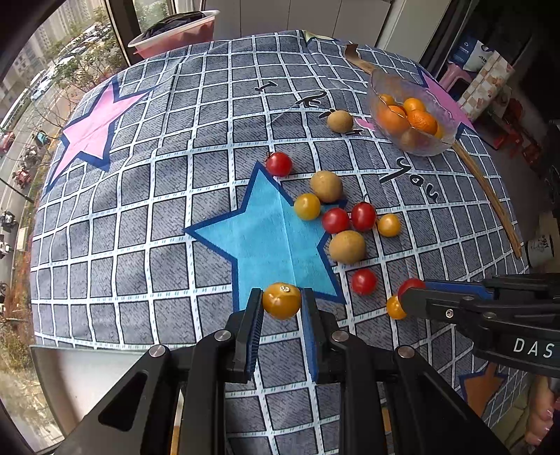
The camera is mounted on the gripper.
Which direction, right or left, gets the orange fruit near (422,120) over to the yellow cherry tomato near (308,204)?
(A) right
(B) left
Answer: B
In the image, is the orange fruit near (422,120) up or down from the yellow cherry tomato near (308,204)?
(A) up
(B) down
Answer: A
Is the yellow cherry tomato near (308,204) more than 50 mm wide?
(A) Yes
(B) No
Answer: B
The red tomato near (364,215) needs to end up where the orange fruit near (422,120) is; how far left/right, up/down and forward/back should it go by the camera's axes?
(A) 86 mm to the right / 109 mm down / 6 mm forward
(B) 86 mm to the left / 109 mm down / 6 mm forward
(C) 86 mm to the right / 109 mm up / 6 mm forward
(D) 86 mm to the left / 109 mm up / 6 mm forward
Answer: C
